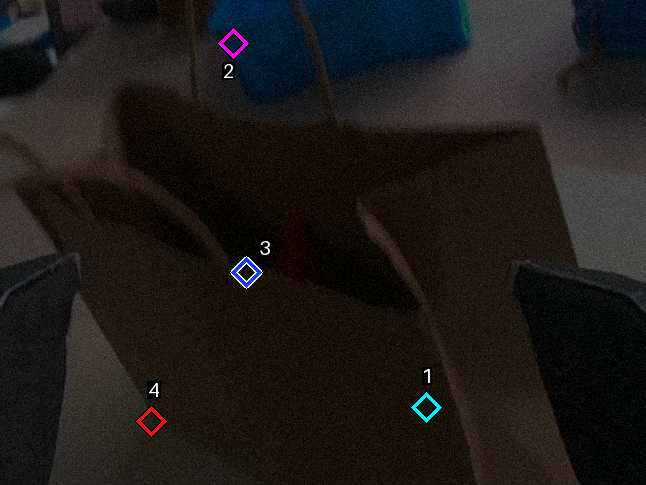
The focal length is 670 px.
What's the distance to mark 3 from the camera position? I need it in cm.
18.6 cm
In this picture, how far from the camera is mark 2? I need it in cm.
51.1 cm
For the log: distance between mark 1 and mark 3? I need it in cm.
5.9 cm
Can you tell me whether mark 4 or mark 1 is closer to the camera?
mark 1
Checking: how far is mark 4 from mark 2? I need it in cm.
30.3 cm
